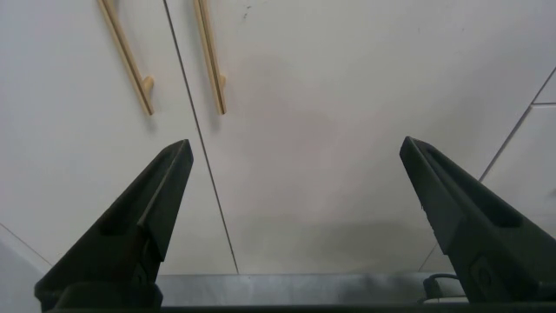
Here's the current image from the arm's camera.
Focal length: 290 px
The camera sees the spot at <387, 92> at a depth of 32 centimetres.
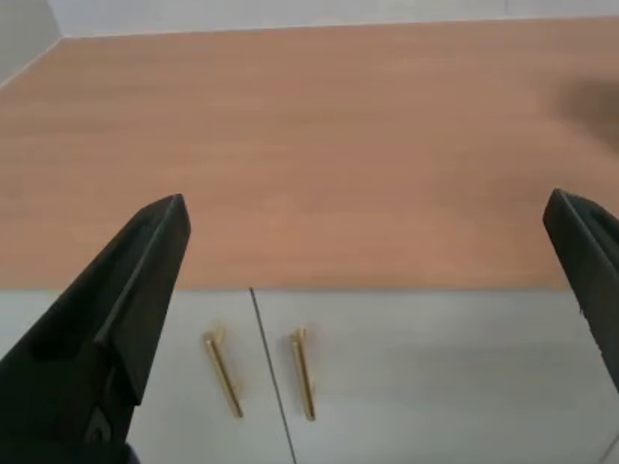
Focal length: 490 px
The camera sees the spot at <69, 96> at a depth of 69 centimetres.
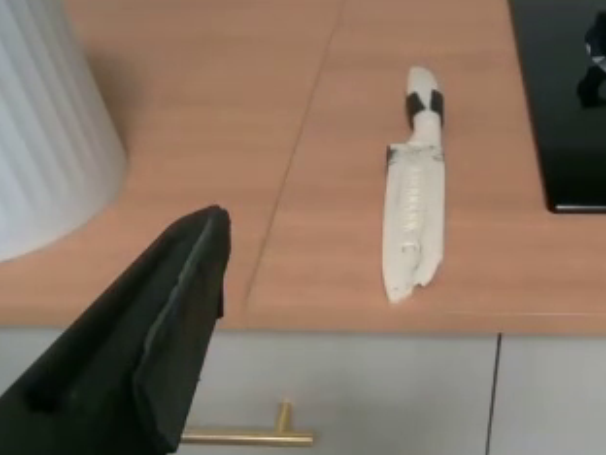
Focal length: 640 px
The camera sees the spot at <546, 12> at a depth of 67 centimetres.
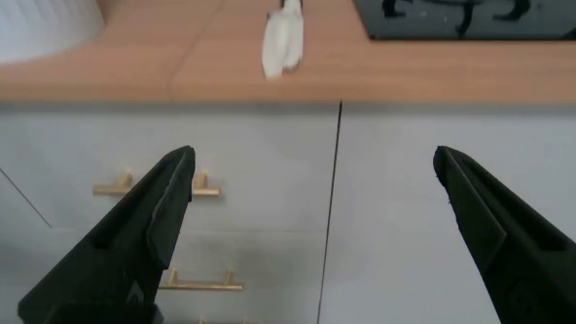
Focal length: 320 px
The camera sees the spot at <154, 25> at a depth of 39 centimetres.
